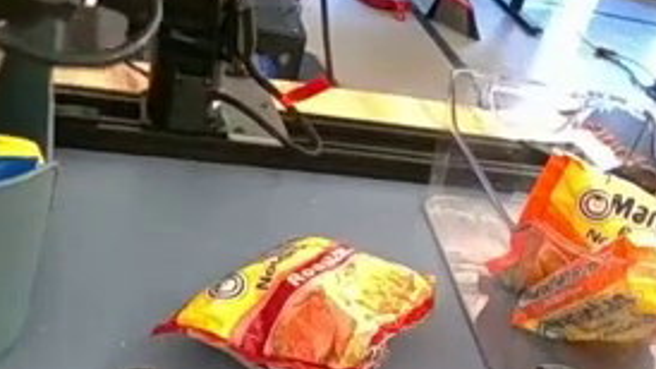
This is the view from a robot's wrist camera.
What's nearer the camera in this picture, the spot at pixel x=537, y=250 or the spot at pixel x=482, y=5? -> spot at pixel x=537, y=250
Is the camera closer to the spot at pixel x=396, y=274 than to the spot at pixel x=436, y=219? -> yes
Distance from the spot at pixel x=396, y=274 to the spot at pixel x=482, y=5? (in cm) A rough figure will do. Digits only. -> 418
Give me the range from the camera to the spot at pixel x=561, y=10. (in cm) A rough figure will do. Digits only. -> 474
